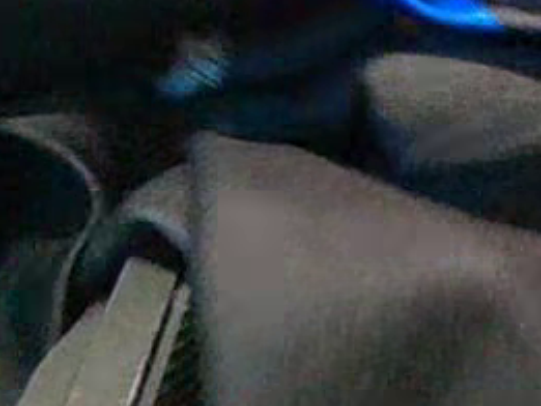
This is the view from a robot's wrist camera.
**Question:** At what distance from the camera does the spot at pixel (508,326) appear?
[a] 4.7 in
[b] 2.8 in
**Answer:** [b]

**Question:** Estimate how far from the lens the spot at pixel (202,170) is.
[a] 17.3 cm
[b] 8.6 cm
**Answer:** [b]

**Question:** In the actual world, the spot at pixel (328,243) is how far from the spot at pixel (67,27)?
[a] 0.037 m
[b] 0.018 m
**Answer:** [a]

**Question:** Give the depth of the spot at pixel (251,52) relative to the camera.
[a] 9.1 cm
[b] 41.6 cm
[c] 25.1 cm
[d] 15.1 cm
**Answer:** [a]

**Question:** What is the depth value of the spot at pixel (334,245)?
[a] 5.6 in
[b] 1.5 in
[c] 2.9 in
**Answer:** [c]

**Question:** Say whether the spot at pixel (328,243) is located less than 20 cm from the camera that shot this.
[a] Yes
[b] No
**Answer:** [a]

